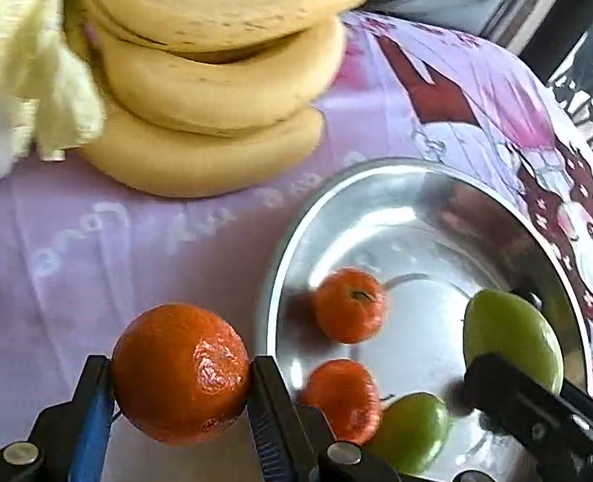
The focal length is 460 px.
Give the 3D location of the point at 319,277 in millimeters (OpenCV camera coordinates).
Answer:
(12, 19, 240)

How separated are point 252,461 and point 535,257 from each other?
230mm

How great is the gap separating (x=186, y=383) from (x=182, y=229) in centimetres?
14.3

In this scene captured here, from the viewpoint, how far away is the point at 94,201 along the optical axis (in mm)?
216

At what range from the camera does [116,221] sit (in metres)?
0.217

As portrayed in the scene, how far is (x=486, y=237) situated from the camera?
297 millimetres

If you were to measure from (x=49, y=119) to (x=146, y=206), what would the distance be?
9.0cm

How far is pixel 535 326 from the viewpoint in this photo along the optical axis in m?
0.154

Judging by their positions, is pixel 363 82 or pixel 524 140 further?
pixel 524 140

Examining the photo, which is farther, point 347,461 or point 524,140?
point 524,140

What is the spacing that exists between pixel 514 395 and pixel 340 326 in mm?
101

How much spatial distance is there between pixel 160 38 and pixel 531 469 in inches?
12.57

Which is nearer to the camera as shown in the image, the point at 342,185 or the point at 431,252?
the point at 342,185

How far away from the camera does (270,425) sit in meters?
0.093

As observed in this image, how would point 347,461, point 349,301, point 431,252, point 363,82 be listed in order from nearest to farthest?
point 347,461, point 349,301, point 431,252, point 363,82

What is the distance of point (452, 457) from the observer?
0.226m

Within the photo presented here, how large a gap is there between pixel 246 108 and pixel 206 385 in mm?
156

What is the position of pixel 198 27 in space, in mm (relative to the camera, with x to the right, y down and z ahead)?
(-40, -99, 189)

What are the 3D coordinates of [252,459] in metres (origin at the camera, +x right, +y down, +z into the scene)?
(-0.015, 0.098, 0.187)

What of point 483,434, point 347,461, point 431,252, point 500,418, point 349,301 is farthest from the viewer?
point 431,252

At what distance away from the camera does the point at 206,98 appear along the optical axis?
208 millimetres

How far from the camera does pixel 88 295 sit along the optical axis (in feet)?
0.637

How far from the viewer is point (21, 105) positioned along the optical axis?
0.511 ft
